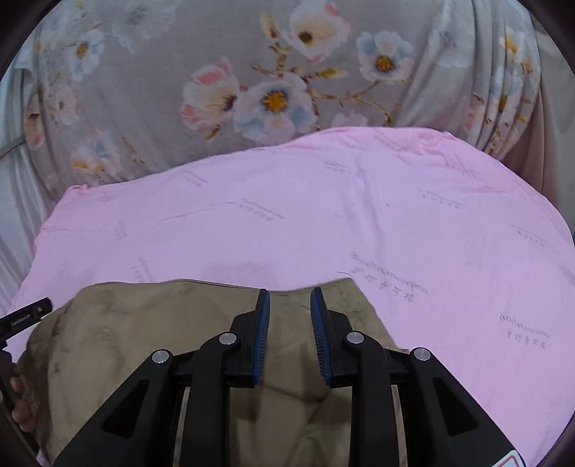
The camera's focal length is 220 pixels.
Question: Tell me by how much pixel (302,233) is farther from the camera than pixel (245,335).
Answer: 9 in behind.

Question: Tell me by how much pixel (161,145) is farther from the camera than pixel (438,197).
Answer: 7 in behind.

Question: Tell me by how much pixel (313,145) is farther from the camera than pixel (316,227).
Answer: 9 in behind.

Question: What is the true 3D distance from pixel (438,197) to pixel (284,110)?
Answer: That's roughly 17 in.

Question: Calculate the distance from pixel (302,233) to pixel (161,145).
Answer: Just about 20 in.

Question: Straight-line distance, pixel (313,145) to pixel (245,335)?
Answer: About 21 in, straight-line.

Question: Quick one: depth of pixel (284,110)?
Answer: 20 in, roughly.

